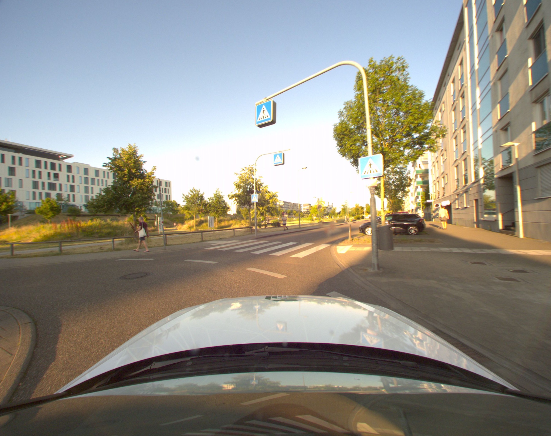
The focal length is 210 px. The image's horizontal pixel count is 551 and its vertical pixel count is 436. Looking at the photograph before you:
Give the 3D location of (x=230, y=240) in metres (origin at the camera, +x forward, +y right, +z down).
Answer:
(14.12, -3.32, 1.60)

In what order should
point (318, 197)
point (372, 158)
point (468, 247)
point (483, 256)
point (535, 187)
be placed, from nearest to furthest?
point (372, 158)
point (483, 256)
point (468, 247)
point (535, 187)
point (318, 197)

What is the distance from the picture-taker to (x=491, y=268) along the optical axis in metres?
5.19

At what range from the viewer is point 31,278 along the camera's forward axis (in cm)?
606

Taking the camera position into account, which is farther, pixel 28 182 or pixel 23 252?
pixel 28 182

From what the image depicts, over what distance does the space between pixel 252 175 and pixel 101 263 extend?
14680 millimetres

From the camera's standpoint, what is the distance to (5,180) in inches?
2419

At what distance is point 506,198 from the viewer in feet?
39.9

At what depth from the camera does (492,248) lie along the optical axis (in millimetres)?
7426

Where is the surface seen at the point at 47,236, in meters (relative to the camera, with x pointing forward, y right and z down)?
(18.62, -20.98, 1.78)

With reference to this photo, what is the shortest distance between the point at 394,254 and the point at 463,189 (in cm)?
1718

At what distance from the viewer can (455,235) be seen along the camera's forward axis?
39.8 feet

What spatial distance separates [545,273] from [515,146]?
9.54 m

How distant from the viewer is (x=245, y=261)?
7.39 meters

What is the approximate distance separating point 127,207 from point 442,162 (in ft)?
115

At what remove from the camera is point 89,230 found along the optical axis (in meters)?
21.2

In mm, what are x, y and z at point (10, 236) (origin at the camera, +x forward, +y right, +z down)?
(22379, -29199, 2117)

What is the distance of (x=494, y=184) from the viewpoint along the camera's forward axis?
41.2ft

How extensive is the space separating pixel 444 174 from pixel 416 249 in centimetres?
2465

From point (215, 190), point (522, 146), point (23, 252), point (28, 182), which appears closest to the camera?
point (522, 146)

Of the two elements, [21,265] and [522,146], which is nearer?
[21,265]

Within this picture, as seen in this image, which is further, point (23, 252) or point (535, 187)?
point (23, 252)

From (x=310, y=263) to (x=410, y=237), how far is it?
8.56 meters
